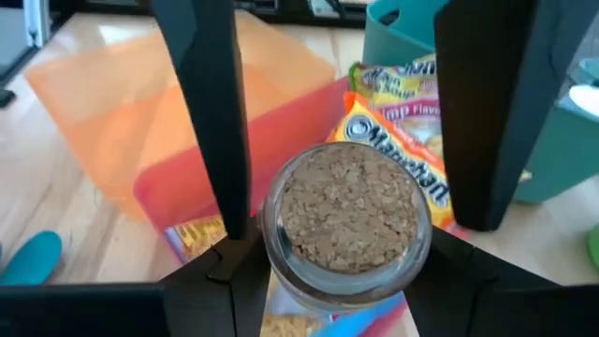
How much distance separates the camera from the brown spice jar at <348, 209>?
Estimated at 6.3 cm.
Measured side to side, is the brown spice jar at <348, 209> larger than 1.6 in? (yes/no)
No.
